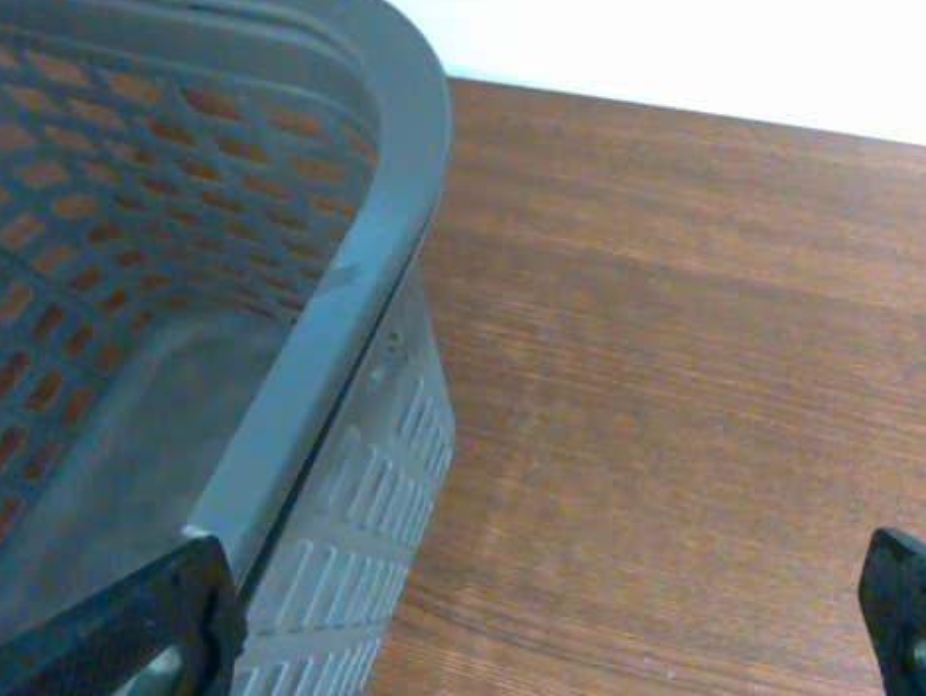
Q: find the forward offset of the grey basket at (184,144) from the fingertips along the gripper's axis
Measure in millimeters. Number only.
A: 214
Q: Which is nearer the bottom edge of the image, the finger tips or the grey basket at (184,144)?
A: the finger tips
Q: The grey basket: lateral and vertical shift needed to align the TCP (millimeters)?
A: left 159, then up 28
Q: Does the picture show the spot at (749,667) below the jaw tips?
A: yes
